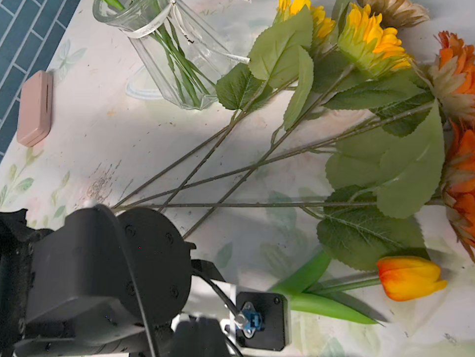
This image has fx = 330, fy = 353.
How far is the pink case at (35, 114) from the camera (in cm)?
70.5
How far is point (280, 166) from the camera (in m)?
0.38
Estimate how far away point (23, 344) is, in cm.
16.8
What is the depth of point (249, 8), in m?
0.51
